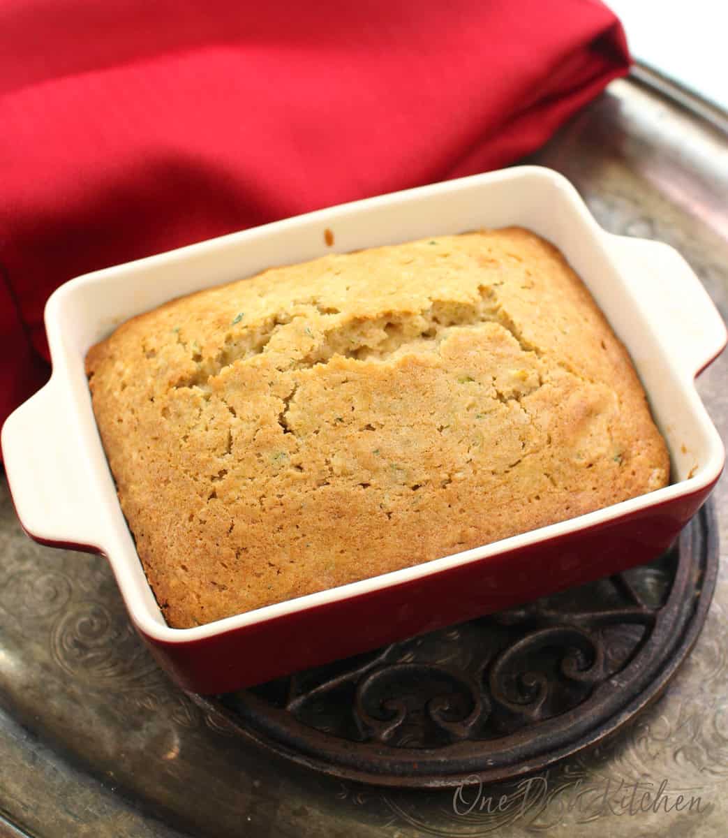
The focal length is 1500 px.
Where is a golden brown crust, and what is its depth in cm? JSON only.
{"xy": [367, 416], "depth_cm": 37.8}
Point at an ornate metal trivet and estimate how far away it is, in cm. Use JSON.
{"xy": [493, 682], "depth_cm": 38.5}
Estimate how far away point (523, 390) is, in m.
0.385
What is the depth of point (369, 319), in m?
0.389
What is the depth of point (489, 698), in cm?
38.6
